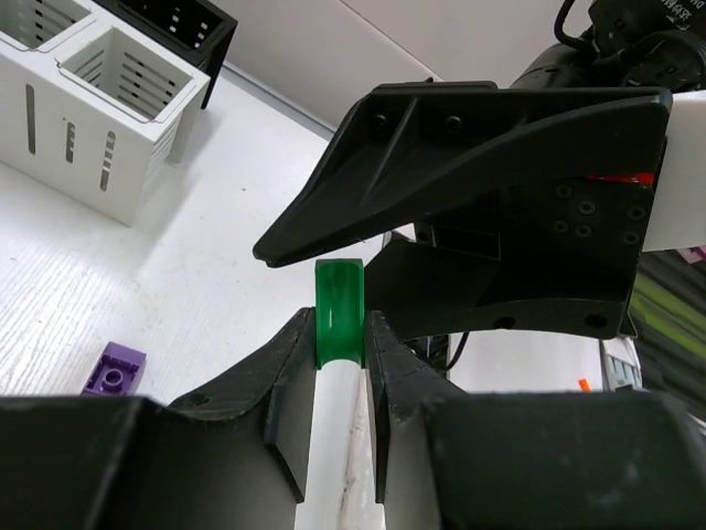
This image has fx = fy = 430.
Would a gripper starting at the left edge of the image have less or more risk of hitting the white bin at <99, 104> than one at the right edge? more
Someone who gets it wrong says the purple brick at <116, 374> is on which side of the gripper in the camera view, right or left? right
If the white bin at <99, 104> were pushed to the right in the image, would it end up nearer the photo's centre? yes
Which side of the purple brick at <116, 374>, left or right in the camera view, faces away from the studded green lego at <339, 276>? left
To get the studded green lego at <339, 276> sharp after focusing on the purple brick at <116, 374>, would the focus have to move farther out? no
